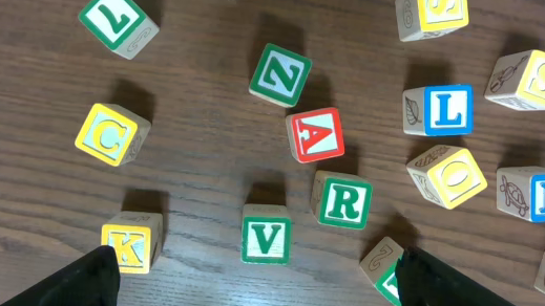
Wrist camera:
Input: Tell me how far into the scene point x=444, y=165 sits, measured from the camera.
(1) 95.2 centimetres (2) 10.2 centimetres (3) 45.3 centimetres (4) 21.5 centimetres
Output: 4
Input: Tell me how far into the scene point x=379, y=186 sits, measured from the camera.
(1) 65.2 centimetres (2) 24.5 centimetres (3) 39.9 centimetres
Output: 2
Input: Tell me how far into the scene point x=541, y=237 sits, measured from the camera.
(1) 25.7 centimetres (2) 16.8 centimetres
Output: 1
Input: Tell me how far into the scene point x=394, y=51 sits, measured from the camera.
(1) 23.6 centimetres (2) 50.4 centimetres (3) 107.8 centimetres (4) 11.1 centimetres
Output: 1
